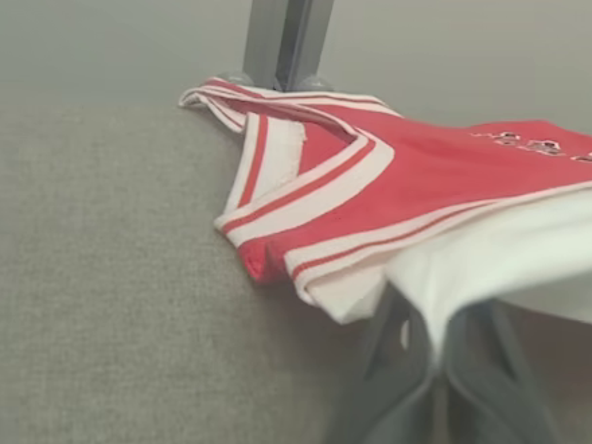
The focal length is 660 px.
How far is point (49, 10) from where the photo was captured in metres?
0.565

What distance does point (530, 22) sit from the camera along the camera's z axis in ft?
2.038

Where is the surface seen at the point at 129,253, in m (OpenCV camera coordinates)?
(-0.050, 0.010, 0.221)

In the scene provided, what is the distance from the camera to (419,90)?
0.663 m

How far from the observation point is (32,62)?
59.2 centimetres

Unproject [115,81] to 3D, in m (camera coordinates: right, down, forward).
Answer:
(-0.150, -0.120, 0.611)

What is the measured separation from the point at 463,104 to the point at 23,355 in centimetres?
57.0

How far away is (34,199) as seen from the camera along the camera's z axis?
0.236m

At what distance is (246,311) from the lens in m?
0.208

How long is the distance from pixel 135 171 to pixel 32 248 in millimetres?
54

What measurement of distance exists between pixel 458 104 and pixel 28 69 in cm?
38.9

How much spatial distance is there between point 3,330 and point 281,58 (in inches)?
18.51

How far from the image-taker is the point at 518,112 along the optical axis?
0.684m

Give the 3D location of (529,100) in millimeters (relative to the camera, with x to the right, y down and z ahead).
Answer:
(250, -133, 679)

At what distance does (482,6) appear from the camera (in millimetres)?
607

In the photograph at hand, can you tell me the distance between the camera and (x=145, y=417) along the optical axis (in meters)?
0.174

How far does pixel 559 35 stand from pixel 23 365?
604 millimetres
